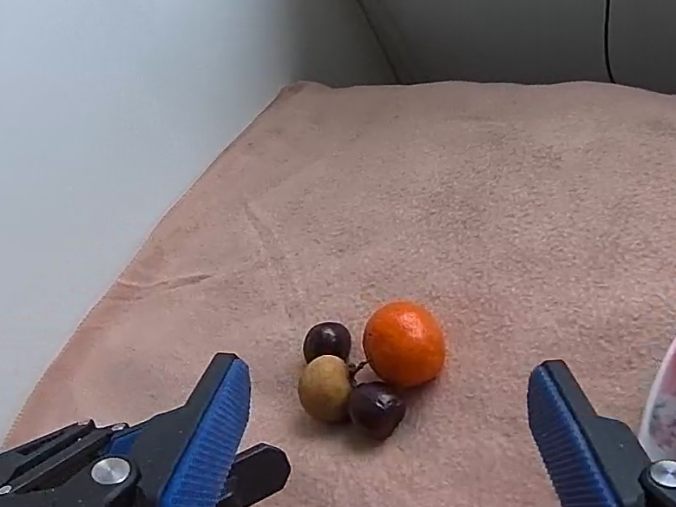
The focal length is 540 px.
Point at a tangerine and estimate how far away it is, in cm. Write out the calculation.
Position in the image: (406, 349)
Edges: (392, 302), (416, 386)
Span in pixels = sqrt((416 - 392)^2 + (386 - 302)^2) = 87 px
Actual span: about 3.7 cm
Distance from the camera = focal length * actual span / span in pixels = 540 * 3.7 / 87 = 23.0 cm
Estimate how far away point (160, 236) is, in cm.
39.0
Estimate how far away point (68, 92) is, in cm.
32.1
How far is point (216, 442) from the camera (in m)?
0.092
